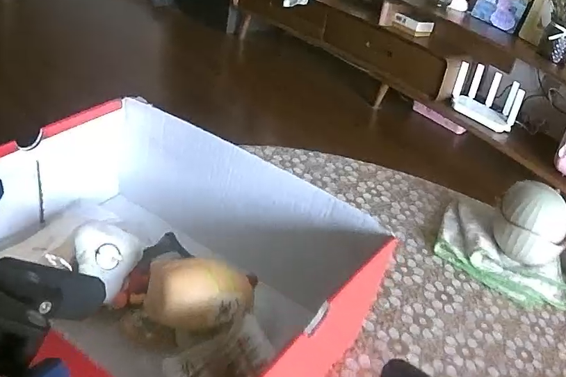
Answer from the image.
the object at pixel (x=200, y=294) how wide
49 millimetres
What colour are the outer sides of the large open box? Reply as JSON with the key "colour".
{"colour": "red"}
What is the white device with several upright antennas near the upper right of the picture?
It is a Wi-Fi router.
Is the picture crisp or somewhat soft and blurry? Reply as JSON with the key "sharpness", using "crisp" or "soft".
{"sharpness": "soft"}
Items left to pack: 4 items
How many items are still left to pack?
4 items
